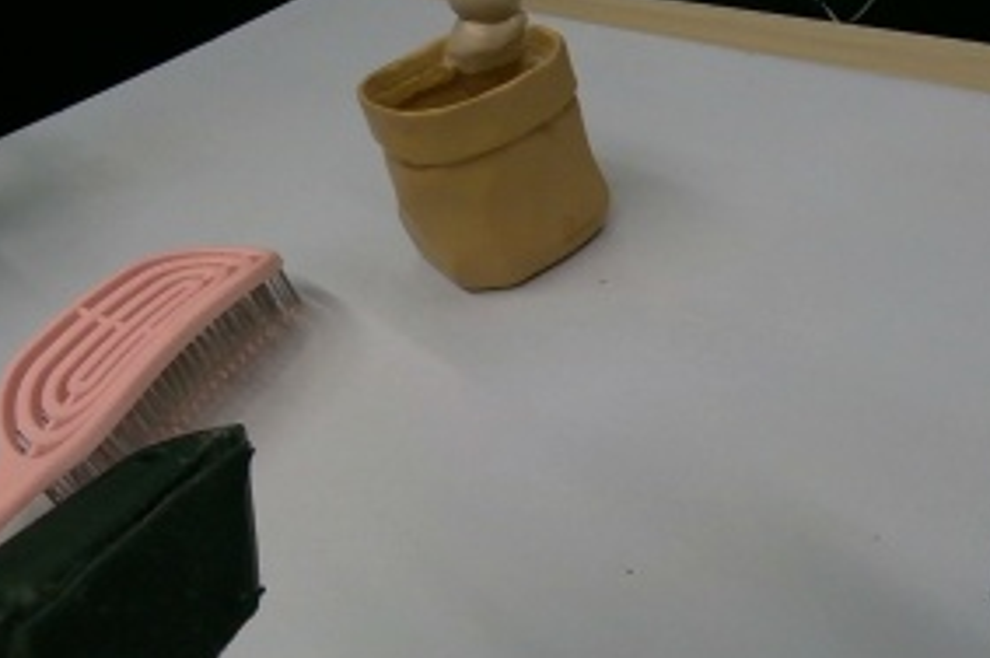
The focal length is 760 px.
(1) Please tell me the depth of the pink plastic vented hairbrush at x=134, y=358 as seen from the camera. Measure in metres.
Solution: The camera is 0.250 metres from the pink plastic vented hairbrush at x=134, y=358.
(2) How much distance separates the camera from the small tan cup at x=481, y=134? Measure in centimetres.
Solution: 25.7 centimetres from the camera.
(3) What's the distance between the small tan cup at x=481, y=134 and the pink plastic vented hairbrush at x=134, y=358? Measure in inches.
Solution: approx 5.4 inches
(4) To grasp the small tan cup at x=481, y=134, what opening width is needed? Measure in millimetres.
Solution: I'd say 74 millimetres.
